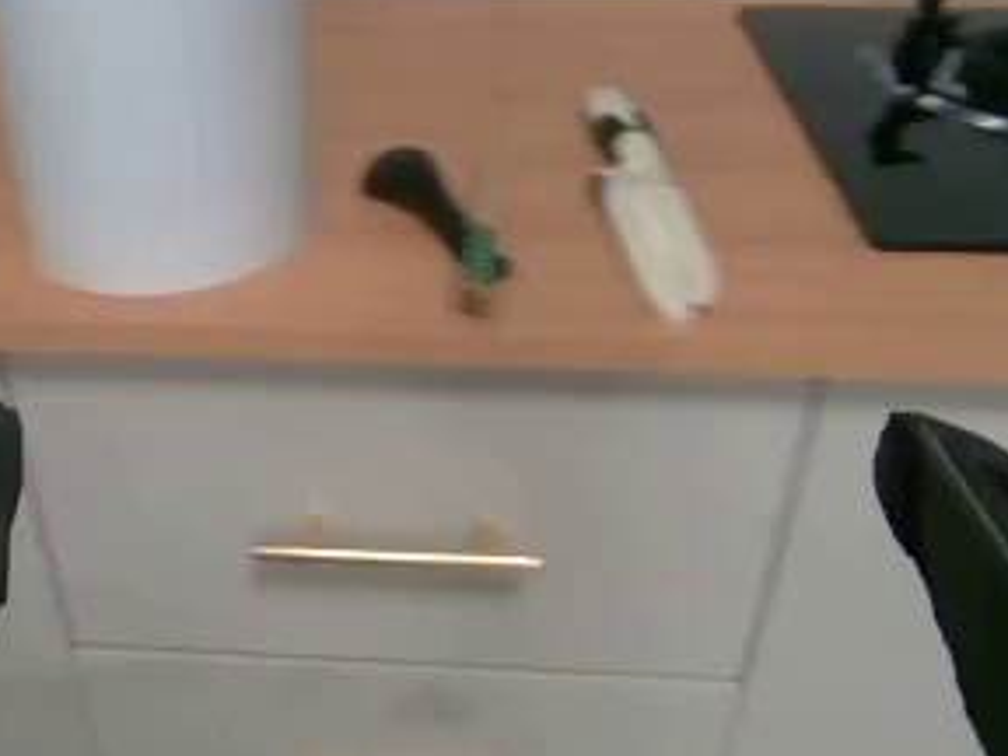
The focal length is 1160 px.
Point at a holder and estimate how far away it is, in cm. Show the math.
Position in the image: (134, 54)
Edge pixels: (0, 75), (300, 51)
Span in the image = √((300 - 0)² + (75 - 51)²) = 301 px
True span ≈ 13.0 cm
Depth = focal length · true span / span in the image = 1160 · 13.0 / 301 = 50.1 cm
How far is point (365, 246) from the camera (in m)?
0.57
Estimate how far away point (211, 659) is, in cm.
69.0
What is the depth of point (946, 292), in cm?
54.5
